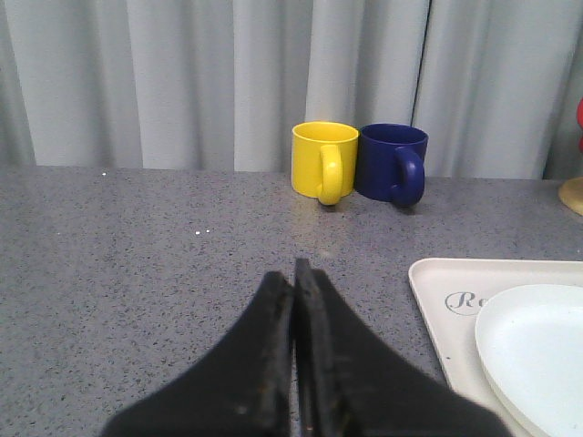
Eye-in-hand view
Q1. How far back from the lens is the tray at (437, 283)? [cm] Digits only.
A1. 42.6

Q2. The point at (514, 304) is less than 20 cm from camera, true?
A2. No

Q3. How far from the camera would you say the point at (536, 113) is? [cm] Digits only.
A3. 62.4

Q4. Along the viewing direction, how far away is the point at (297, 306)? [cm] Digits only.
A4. 11.2

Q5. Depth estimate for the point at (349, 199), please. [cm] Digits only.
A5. 59.3

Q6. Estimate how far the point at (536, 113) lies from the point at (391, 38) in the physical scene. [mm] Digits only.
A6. 230

